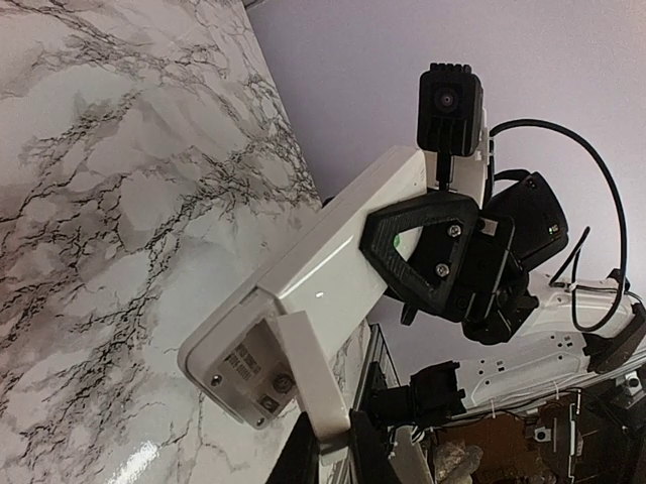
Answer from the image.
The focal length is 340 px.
1. Of the two, the surface at (488, 160) and the surface at (276, 88), which one is farther back?
surface at (276, 88)
2. Of the two, the surface at (171, 127) and the surface at (431, 371), which one is farther back?
surface at (431, 371)
3. Of the two, the surface at (326, 312) and the surface at (301, 15), which one is farther back?
surface at (301, 15)
4. How far off is the surface at (362, 325) from whoever took this picture? Report lengths in centimeters. Round it. Just the number.
61
5. dist the surface at (276, 88) to the surface at (488, 160)? Report lengths in centimeters. Round it. Just the number.
46
